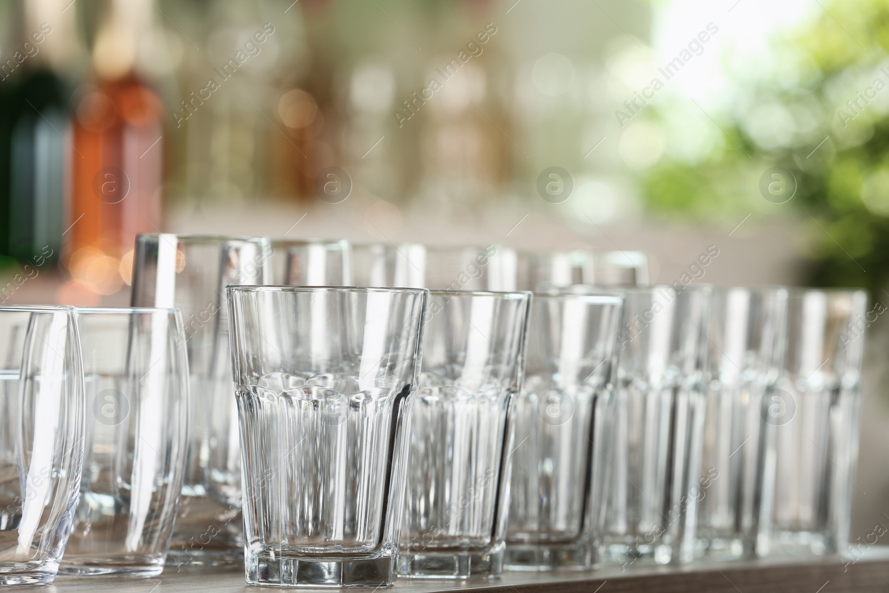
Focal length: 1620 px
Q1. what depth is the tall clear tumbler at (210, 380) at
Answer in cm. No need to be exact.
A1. The depth is 81 centimetres.

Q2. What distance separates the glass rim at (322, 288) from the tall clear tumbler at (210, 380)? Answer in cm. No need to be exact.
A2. I get 12 centimetres.

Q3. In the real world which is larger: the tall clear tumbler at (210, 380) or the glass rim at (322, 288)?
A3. Going with the tall clear tumbler.

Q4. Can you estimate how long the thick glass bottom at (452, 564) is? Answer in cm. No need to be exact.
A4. It comes to about 5 centimetres.

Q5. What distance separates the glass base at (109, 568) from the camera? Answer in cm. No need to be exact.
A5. The camera is 75 centimetres from the glass base at (109, 568).

